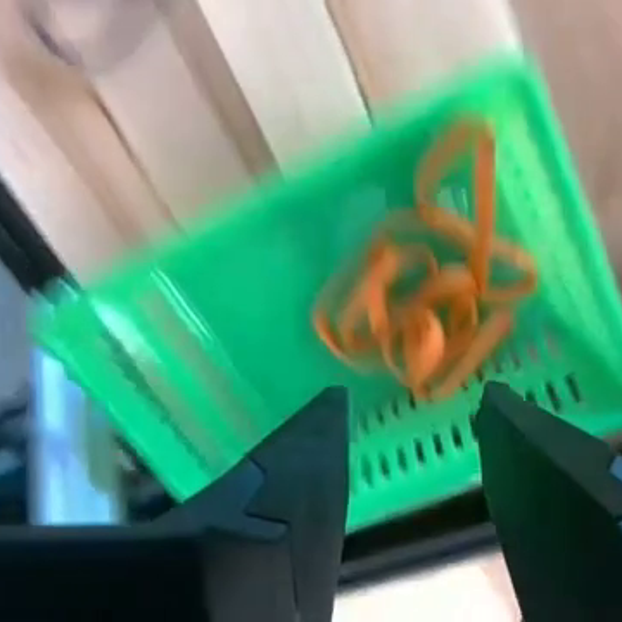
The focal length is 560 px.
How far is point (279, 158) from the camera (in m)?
0.191
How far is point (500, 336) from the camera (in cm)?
20.6
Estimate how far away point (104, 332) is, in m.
0.177
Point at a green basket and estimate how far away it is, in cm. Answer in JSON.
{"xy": [182, 339], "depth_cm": 20.8}
